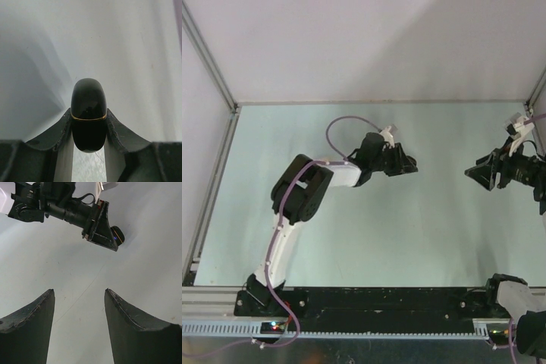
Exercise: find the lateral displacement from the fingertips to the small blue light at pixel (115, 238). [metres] Right by 0.091 m
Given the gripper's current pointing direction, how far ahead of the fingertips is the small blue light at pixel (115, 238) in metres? 0.257 m
